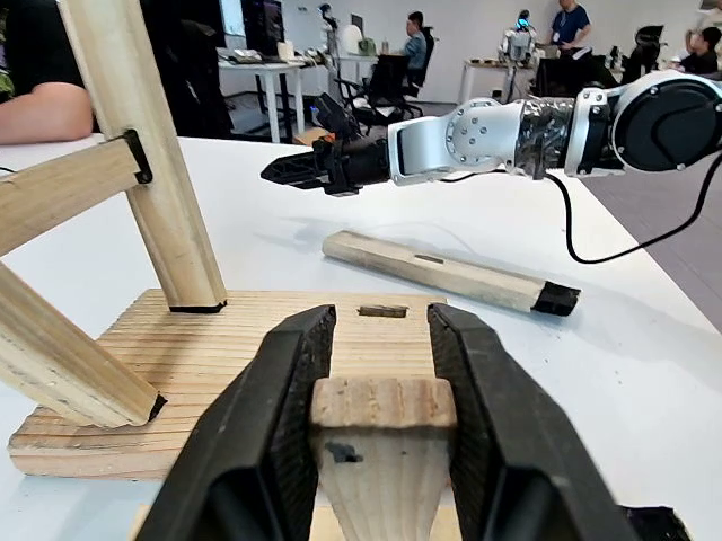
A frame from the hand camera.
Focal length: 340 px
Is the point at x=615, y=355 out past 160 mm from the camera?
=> yes
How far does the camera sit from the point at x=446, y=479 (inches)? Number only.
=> 2.9
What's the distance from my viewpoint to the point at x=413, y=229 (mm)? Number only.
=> 395
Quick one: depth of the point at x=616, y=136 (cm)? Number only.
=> 25.8
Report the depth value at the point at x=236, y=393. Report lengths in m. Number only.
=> 0.062
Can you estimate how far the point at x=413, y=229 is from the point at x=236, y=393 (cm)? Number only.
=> 35.2
